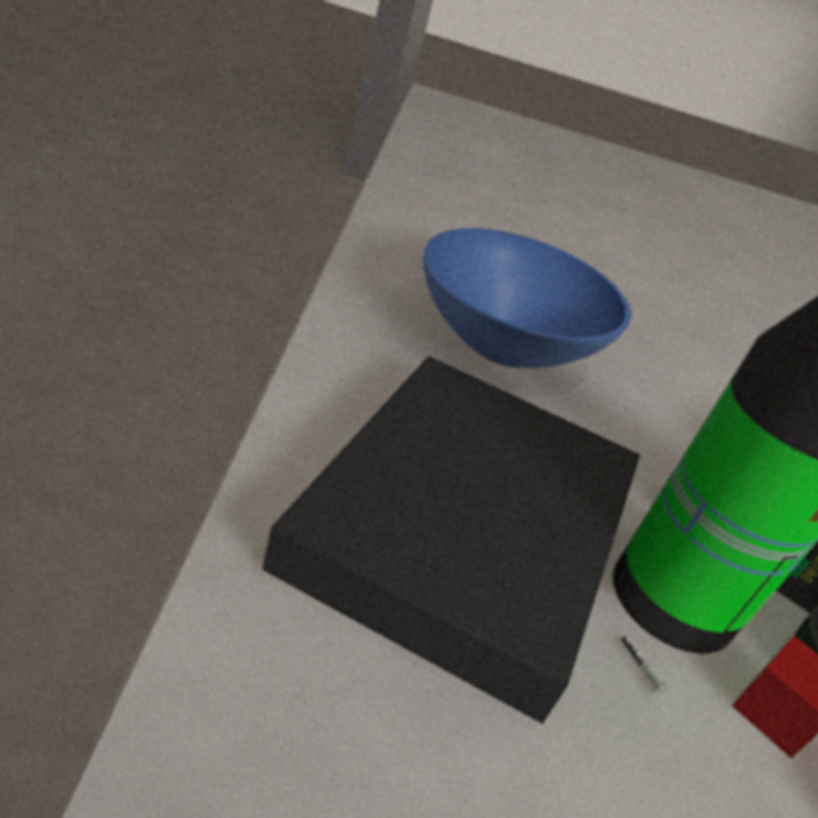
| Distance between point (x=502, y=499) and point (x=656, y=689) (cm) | 9.0 cm |
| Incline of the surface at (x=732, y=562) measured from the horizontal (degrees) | 90 deg |
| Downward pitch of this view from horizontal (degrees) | 36 deg |
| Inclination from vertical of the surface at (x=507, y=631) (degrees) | 90 deg |
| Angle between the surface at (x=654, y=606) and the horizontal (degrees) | 89 deg |
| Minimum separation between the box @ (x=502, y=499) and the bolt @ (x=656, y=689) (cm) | 1.7 cm |
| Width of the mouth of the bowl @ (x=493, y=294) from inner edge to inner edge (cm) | 11.5 cm |
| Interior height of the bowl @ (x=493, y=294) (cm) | 4.2 cm |
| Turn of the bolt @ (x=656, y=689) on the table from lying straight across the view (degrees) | 66 deg |
